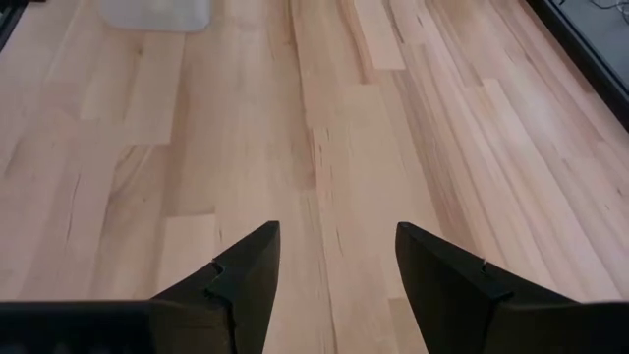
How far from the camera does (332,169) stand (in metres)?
0.316

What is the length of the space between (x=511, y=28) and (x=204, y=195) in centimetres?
50.3

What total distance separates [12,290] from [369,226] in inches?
11.19

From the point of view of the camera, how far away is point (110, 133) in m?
0.312

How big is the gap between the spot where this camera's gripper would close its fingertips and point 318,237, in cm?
17.3

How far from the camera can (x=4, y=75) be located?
336mm

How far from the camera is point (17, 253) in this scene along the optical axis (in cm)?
24.8

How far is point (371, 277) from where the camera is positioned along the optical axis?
0.874 ft

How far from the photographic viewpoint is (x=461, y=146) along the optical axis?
1.143ft

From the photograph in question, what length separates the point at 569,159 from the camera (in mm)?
354

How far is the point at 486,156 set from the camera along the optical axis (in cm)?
34.4

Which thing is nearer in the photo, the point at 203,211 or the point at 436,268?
the point at 436,268

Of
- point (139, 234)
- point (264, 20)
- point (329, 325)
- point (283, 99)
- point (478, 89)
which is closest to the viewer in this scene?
point (329, 325)

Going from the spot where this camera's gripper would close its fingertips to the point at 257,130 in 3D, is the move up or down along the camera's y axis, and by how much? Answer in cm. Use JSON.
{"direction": "up", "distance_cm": 6.9}

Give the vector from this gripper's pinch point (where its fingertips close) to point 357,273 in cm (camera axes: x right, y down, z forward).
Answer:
(2.7, 6.2, 15.8)

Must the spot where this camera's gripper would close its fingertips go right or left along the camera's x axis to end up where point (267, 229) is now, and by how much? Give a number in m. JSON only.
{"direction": "left", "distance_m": 0.024}

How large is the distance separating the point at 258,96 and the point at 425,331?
31.4cm

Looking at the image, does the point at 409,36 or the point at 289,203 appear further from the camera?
the point at 409,36

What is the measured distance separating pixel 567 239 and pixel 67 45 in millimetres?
581

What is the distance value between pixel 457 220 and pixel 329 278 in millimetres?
137

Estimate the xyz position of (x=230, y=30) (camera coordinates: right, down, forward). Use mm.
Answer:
(-107, -191, 407)

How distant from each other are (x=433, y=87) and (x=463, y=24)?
0.156 m

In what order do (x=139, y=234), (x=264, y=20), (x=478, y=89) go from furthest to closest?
(x=264, y=20), (x=478, y=89), (x=139, y=234)

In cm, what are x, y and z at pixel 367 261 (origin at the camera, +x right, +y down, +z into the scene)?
(4.7, 7.1, 27.3)

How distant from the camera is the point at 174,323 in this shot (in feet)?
0.128

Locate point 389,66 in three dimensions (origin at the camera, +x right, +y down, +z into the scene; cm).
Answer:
(9.8, -14.4, 40.3)

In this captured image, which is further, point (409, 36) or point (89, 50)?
point (409, 36)
